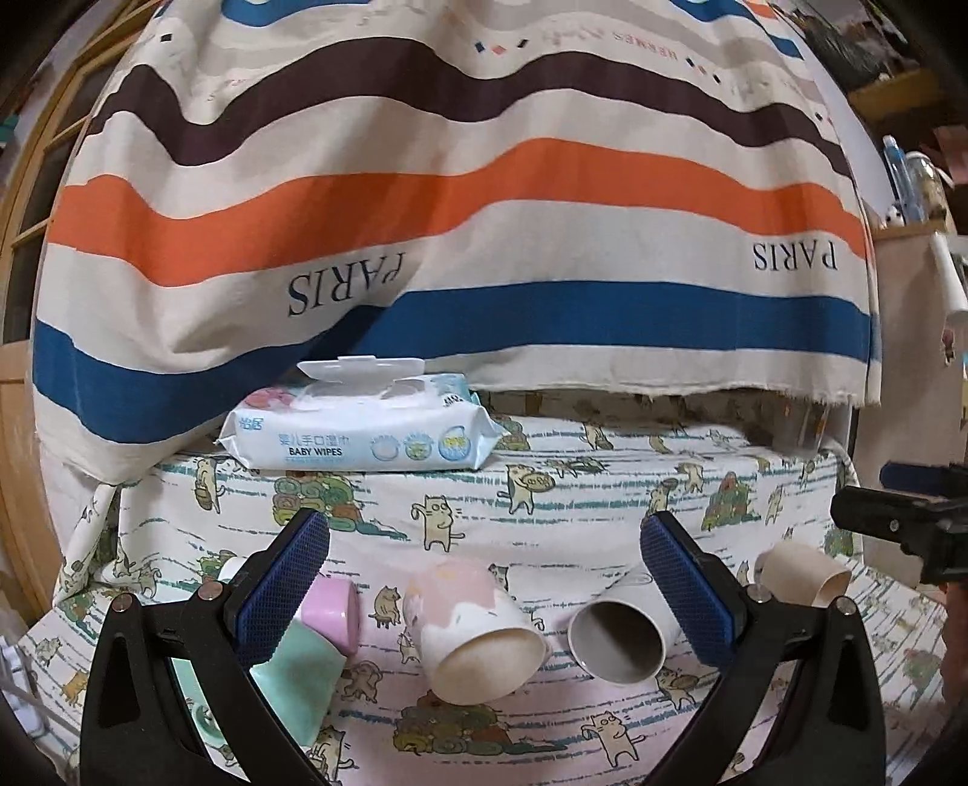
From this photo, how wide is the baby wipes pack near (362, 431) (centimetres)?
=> Around 8.6 cm.
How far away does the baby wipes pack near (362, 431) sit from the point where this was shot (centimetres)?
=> Around 24.9 cm.
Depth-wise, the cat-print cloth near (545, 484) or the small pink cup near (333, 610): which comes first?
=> The small pink cup.
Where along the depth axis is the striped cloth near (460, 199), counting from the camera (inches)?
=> Around 12.5 in.
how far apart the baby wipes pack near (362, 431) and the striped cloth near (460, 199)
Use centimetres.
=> Around 23.5 cm.
